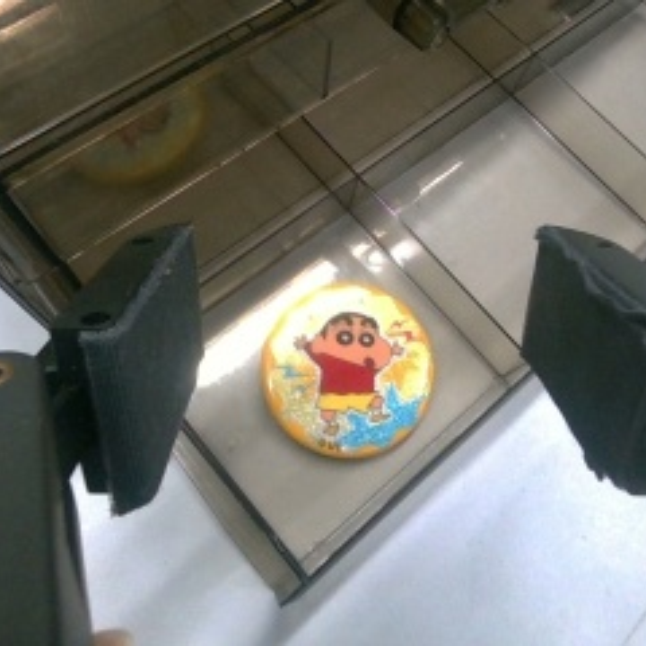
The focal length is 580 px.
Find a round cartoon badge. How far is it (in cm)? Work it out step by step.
Pixel: (348, 353)
Opposite edges: (262, 371), (432, 371)
Apparent span = 432 − 262 = 170 px
Actual span ≈ 4.3 cm
Distance from the camera = focal length × actual span / apparent span = 580 × 4.3 / 170 = 14.7 cm
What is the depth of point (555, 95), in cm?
19.2
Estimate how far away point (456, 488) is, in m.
0.147
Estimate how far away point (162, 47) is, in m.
0.094
